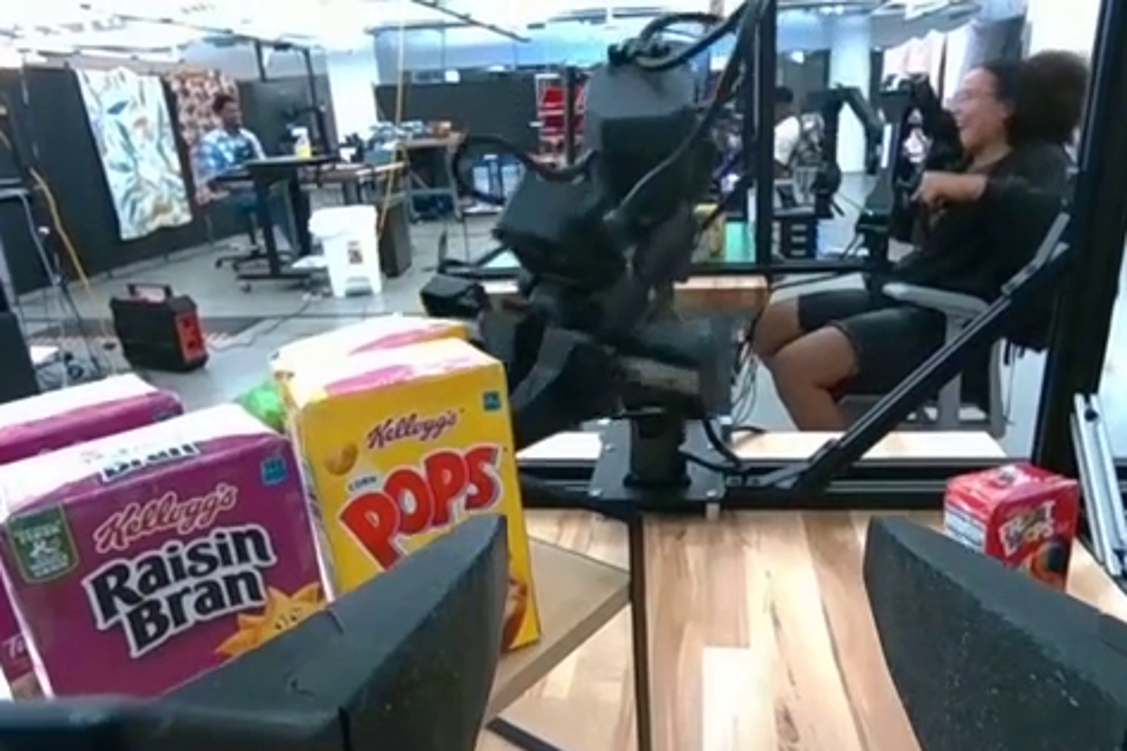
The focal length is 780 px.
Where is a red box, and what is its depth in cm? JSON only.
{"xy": [1011, 504], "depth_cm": 47.7}
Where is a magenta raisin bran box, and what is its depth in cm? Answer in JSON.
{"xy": [158, 556], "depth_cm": 21.0}
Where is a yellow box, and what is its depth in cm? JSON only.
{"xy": [391, 330], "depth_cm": 33.1}
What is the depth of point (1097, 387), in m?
0.67
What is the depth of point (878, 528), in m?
0.10
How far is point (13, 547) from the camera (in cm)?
18.7
